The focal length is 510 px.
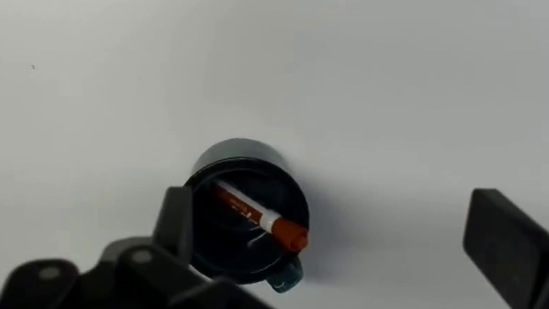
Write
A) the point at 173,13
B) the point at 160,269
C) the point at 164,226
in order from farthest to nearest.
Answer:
the point at 173,13, the point at 164,226, the point at 160,269

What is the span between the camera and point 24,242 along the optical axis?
1.556ft

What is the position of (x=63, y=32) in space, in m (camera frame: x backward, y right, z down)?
(-0.431, -0.183, -0.106)

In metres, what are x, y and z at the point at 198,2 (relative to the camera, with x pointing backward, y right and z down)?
(-0.433, -0.065, -0.130)

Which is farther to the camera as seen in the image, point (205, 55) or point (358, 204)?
point (358, 204)

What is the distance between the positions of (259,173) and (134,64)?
146 mm

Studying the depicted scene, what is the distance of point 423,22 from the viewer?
1.471 ft

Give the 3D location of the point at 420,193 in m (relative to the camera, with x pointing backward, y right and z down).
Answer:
(-0.488, 0.133, 0.036)

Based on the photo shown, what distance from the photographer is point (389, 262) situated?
19.83 inches

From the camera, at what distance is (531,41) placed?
459 mm

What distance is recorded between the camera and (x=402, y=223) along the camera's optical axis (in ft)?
1.623

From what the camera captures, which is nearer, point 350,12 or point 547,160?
point 350,12

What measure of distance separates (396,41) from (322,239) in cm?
19.2

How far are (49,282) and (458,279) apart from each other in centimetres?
47.7

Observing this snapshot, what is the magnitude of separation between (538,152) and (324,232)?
20.4cm

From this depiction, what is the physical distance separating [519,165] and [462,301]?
0.143 m

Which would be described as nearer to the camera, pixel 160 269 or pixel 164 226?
pixel 160 269

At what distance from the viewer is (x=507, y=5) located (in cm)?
45.0

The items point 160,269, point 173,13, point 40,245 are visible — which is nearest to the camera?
point 160,269

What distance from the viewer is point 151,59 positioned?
0.442m

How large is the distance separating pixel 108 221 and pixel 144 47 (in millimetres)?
167

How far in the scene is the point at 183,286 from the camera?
0.100 metres

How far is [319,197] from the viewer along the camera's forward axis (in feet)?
1.586
